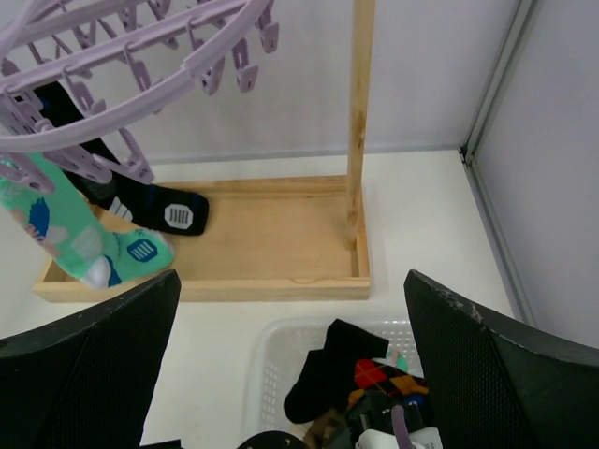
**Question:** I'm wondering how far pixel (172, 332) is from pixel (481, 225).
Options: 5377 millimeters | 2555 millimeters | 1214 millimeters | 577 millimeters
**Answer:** 577 millimeters

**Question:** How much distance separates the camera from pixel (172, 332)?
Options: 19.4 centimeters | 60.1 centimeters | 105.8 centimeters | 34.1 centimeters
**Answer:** 60.1 centimeters

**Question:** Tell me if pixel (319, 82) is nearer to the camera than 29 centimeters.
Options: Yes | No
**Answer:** No

